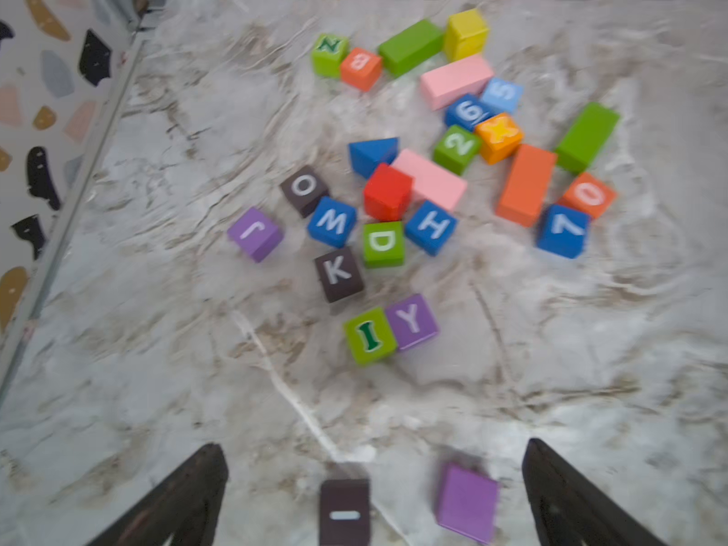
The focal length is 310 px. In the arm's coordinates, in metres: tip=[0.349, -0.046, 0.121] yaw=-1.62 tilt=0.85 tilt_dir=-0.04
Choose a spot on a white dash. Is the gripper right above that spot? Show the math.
White dash: pixel (344, 513)
Going straight down, the gripper lands at: (377, 435)
Offset right in the image ≈ -0.018 m
Offset up in the image ≈ -0.037 m
Image right, in the arm's axes = (cos(yaw), sin(yaw)) = (cos(-1.62), sin(-1.62)) = (-0.049, -0.999)
Image up, in the arm's axes = (-sin(yaw), cos(yaw)) = (0.999, -0.049)
Move = offset right * image right + offset up * image up = -0.018 * (-0.049, -0.999) + (-0.037) * (0.999, -0.049) = (-0.036, 0.020) m
Goal = tip + move = (0.349, -0.046) + (-0.036, 0.020) = (0.313, -0.026) m
Length of the move = sqrt((-0.036)^2 + 0.020^2) = 0.041 m
Lined up (within 0.02 m)? 0.041 >= 0.02, so no
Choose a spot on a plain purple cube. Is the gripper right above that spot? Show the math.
Plain purple cube: pixel (466, 500)
Going straight down, the gripper lands at: (377, 435)
Offset right in the image ≈ 0.051 m
Offset up in the image ≈ -0.031 m
Image right, in the arm's axes = (cos(yaw), sin(yaw)) = (cos(-1.62), sin(-1.62)) = (-0.049, -0.999)
Image up, in the arm's axes = (-sin(yaw), cos(yaw)) = (0.999, -0.049)
Move = offset right * image right + offset up * image up = 0.051 * (-0.049, -0.999) + (-0.031) * (0.999, -0.049) = (-0.033, -0.049) m
Goal = tip + move = (0.349, -0.046) + (-0.033, -0.049) = (0.316, -0.095) m
Length of the move = sqrt((-0.033)^2 + (-0.049)^2) = 0.059 m
Lined up (within 0.02 m)? 0.059 >= 0.02, so no
